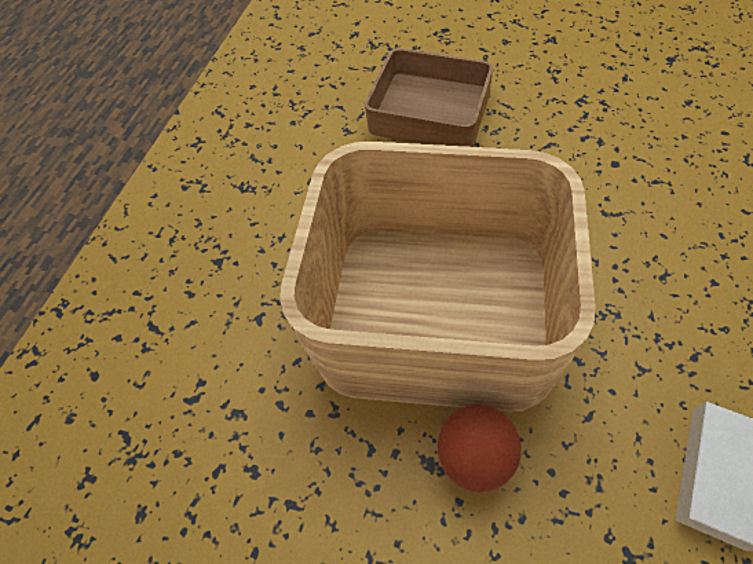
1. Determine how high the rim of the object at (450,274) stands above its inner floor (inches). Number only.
3.9
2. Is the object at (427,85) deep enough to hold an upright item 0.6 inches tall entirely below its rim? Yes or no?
yes
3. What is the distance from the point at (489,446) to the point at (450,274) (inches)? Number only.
6.5
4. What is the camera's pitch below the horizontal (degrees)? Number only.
59
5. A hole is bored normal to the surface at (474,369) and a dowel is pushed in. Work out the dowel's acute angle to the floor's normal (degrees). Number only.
90
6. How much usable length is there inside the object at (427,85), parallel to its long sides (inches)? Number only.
4.4
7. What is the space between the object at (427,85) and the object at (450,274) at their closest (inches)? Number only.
4.2
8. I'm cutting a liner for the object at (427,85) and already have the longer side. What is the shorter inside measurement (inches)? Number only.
4.0
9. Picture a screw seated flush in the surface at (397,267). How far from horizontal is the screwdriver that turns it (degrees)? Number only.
90
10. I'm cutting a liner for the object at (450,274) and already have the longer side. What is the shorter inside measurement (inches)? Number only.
5.9
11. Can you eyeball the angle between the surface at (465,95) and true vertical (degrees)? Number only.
90
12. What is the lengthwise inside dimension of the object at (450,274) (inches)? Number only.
6.9
